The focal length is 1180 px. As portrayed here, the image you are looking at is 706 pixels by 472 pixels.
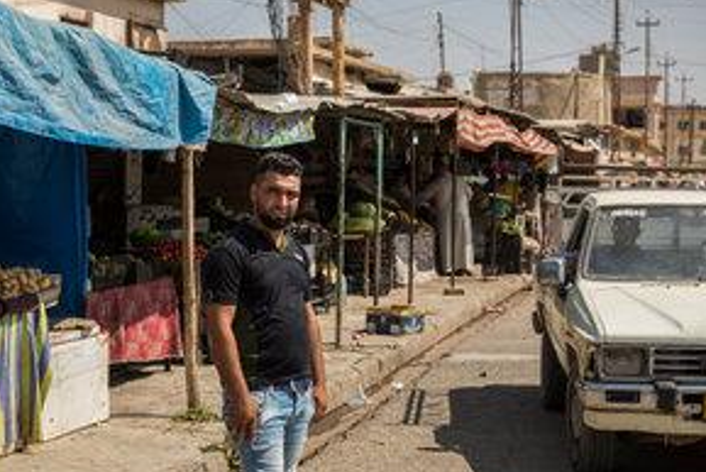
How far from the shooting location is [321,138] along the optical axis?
19.5 meters

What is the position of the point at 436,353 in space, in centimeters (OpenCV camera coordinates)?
(100, 143, 1457)

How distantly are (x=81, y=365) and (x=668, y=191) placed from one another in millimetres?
4753

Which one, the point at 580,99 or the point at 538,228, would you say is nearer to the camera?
the point at 538,228

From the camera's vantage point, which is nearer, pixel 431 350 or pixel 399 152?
pixel 431 350

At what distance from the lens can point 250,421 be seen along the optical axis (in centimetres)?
471

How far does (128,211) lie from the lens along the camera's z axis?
13908 millimetres

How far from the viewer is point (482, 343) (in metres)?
15.3

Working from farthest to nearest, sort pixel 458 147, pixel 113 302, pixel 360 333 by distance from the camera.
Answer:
pixel 458 147 → pixel 360 333 → pixel 113 302

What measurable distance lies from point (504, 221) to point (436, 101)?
5.94 metres

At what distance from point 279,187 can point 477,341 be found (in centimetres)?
1113

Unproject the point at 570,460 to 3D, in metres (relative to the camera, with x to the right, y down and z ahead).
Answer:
(1.50, 1.56, 8.40)

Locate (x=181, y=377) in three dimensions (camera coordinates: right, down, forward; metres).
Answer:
(-1.63, 1.36, 11.22)

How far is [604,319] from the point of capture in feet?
25.8

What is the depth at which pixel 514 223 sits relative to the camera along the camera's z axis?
83.5 feet

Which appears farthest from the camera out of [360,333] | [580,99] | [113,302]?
[580,99]

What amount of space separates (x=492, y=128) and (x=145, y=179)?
7.42 metres

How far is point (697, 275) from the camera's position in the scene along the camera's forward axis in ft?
28.8

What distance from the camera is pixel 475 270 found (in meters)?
25.1

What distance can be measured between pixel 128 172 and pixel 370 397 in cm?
454

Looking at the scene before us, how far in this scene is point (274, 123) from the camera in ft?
41.2

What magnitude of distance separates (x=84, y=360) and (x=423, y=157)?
15.0 meters

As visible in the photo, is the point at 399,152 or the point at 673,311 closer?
the point at 673,311
